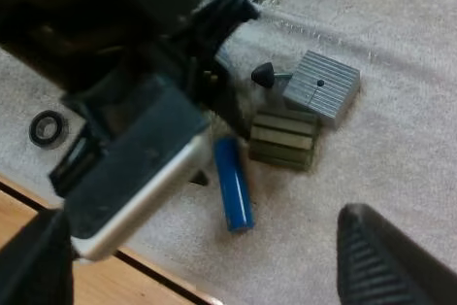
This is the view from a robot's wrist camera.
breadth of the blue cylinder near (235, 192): 0.017 meters.
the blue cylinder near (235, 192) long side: 0.065 meters.
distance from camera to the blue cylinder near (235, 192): 0.406 meters.
